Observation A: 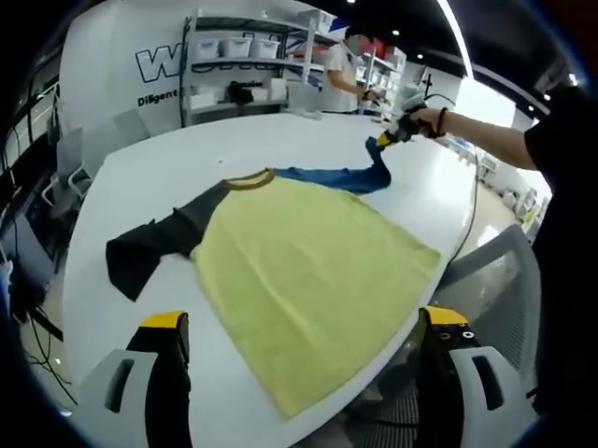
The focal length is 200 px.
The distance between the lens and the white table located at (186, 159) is 52.4 cm.
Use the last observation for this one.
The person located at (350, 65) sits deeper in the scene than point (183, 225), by 90.7 cm.
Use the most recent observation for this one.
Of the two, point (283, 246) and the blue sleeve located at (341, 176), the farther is the blue sleeve located at (341, 176).
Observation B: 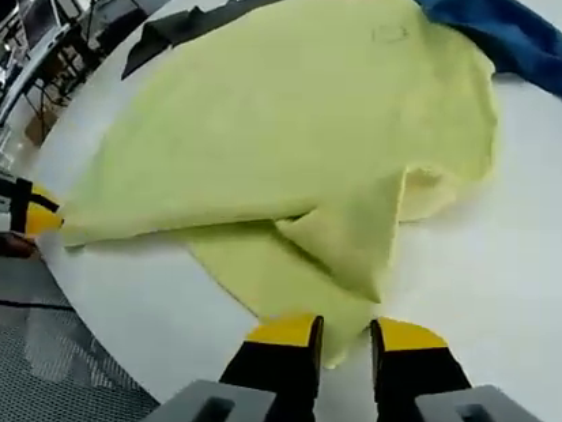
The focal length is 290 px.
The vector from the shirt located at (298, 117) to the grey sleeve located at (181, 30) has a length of 29.2 cm.
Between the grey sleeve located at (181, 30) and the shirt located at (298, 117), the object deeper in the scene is the grey sleeve.
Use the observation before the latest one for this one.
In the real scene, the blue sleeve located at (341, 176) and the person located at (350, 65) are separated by 139.9 cm, point to point.
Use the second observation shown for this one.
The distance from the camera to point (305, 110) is 18.7 cm.
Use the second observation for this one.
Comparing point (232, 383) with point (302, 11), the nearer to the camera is point (232, 383).
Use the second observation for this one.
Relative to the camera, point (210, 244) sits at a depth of 16.6 cm.
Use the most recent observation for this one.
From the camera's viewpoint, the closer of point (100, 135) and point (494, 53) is point (494, 53).
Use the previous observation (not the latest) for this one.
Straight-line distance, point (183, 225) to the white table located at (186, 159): 33.4 cm.
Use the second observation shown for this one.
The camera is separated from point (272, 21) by 27.0 cm.
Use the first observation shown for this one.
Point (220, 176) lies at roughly 45.6 cm from the camera.
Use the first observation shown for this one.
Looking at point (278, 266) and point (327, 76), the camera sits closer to point (278, 266).
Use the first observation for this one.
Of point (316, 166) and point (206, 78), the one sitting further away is point (206, 78).
